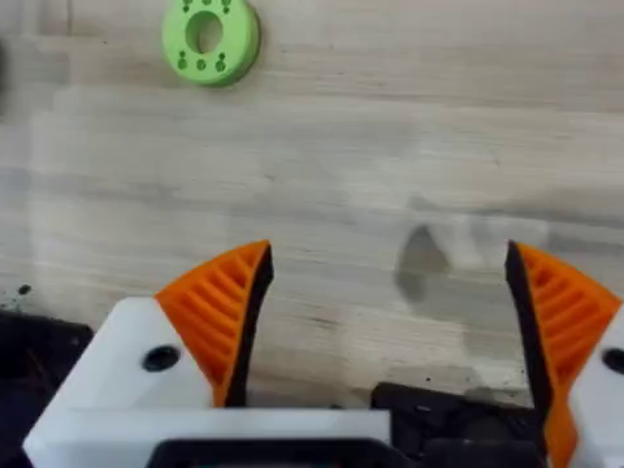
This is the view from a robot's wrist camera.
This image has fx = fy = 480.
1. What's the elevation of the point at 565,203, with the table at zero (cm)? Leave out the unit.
0.0
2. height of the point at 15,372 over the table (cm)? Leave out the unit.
2.2
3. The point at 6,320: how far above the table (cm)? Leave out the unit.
1.8
